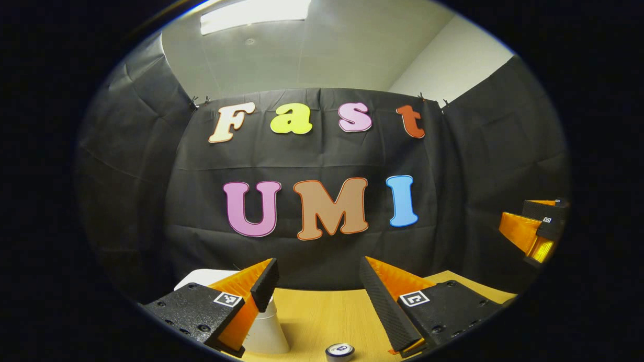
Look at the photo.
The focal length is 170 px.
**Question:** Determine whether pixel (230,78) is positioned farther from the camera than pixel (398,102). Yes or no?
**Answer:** yes

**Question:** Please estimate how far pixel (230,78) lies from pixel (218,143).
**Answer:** 1562 mm

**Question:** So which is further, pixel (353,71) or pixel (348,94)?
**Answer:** pixel (353,71)

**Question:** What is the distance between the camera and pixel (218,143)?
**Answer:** 788 mm

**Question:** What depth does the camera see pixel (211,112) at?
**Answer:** 849 mm

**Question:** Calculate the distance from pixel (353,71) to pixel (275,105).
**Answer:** 1448 mm

